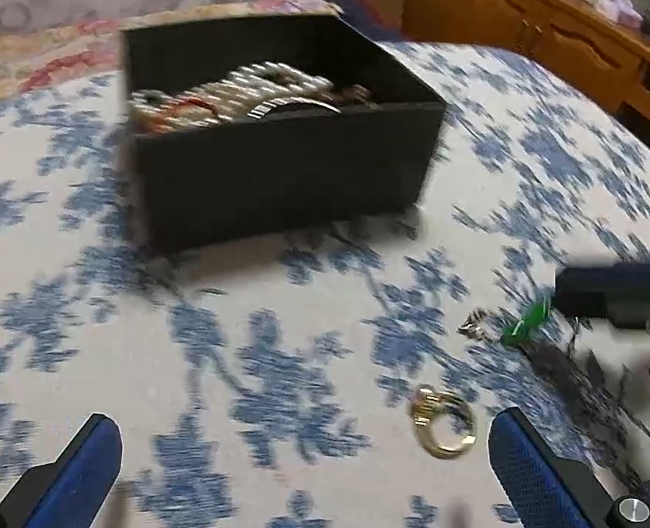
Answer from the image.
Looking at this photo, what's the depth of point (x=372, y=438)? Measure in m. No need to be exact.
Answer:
0.14 meters or so.
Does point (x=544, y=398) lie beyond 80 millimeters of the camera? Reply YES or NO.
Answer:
YES
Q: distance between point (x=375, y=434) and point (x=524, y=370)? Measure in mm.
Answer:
Roughly 68 millimeters in a straight line.
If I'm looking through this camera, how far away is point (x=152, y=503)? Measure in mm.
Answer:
The camera is 114 millimeters from point (x=152, y=503).
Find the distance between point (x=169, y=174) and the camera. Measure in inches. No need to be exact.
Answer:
Roughly 6 inches from the viewpoint.
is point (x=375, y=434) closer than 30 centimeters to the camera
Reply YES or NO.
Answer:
YES
